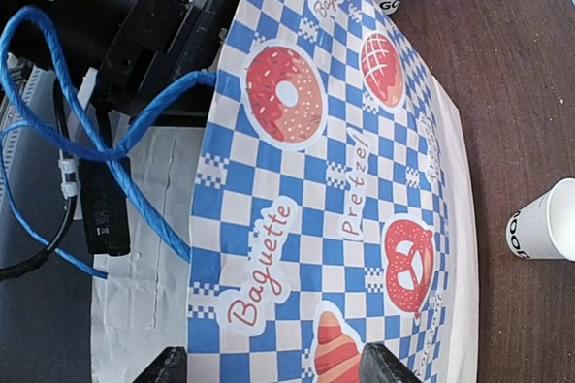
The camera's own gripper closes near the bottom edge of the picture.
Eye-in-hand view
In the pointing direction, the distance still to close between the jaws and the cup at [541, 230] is 158mm.
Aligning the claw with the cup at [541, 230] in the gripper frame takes 279mm right and 56mm down.
